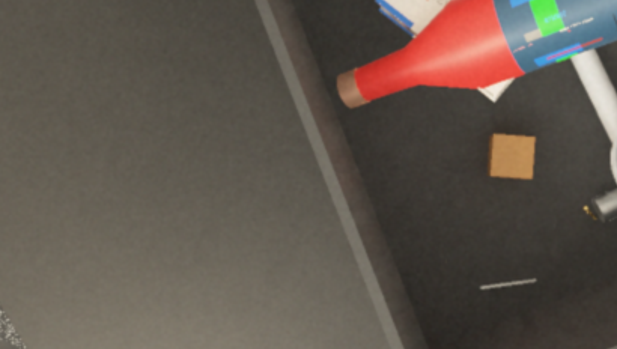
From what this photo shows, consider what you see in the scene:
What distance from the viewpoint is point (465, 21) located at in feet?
1.807

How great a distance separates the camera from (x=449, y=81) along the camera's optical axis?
584 mm

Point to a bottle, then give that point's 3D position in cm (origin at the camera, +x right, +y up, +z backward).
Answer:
(553,11), at (17.5, 11.8, -51.8)

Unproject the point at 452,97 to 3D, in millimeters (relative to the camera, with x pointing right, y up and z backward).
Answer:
(144, 78, -741)

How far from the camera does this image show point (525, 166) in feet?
2.266

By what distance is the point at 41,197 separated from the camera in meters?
0.806

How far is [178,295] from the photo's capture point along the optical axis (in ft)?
2.573

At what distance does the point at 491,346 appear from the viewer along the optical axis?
2.154 feet

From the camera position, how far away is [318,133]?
542mm

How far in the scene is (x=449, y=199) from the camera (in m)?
0.741

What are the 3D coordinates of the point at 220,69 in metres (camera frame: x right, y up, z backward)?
(-0.087, 0.106, -0.780)
